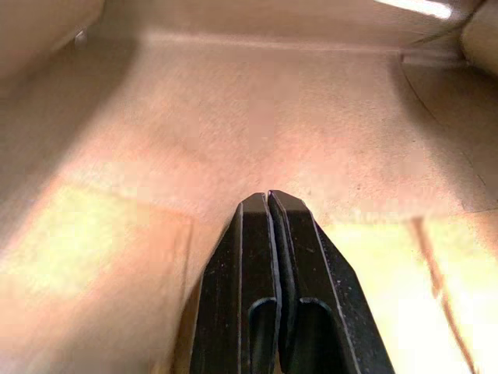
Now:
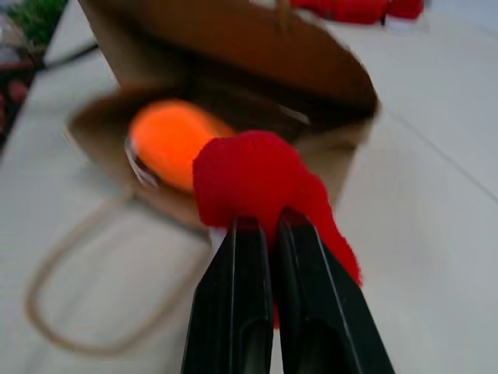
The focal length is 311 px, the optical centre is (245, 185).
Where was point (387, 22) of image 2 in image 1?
out of view
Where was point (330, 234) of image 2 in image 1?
on the gripper
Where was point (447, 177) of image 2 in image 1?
out of view
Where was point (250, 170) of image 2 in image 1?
moved
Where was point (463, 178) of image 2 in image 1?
out of view
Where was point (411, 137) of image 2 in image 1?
out of view
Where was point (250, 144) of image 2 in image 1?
moved
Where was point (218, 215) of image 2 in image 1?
on the gripper
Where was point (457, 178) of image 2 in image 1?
out of view
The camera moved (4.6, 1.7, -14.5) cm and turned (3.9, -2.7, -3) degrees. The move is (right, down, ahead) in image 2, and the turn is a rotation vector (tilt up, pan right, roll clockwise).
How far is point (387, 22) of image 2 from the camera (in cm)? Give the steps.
In image 1: out of view, so can't triangulate
Depth ≈ 64.4 cm
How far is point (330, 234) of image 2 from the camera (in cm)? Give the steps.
In image 1: it moves with the camera, so can't triangulate
Depth ≈ 10.4 cm
